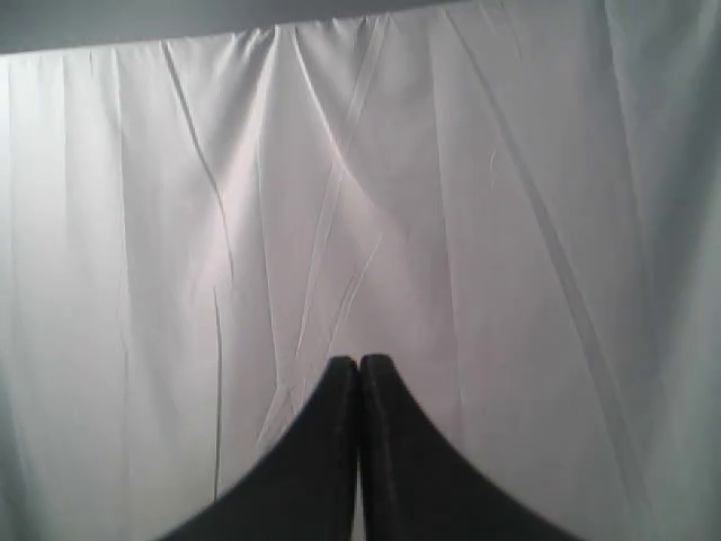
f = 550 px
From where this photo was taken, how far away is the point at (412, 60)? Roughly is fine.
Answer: ~867 millimetres.
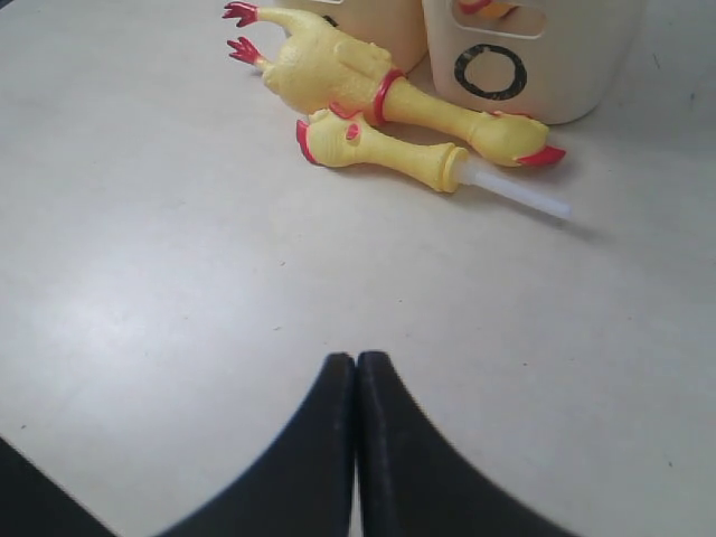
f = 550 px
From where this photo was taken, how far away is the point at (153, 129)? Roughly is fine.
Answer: ~601 millimetres.
